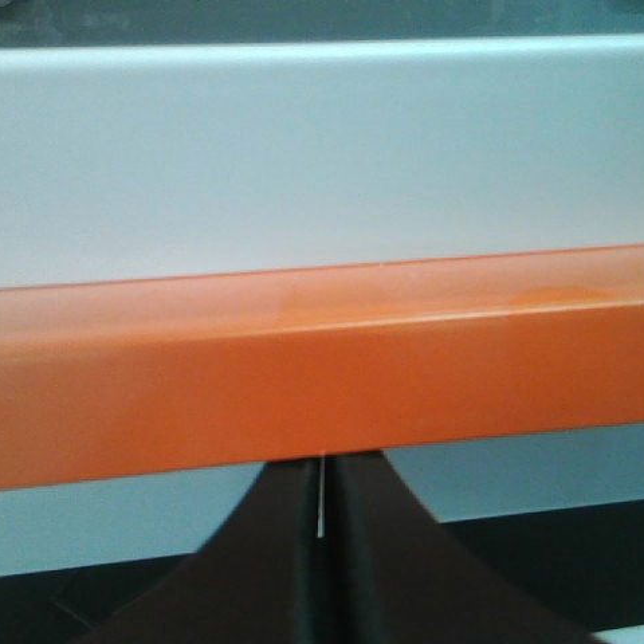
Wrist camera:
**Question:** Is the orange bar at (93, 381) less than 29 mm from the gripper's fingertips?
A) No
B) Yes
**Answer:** A

